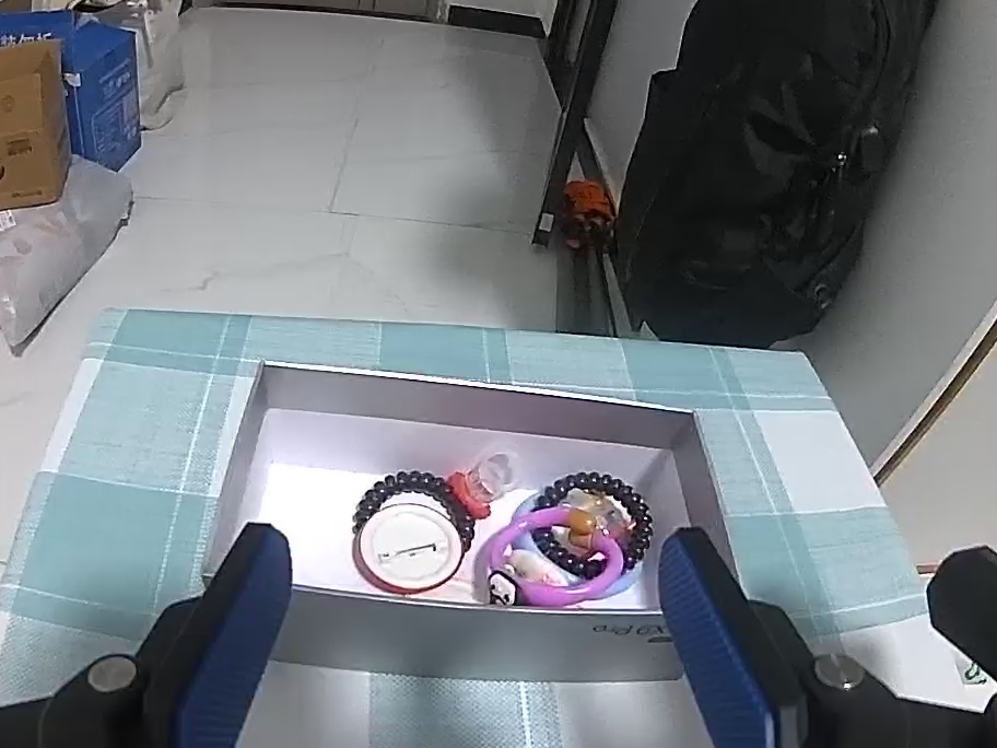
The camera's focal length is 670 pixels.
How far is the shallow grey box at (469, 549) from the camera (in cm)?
25.9
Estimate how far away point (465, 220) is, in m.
1.268
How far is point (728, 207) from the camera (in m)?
0.515
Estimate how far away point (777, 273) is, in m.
0.512
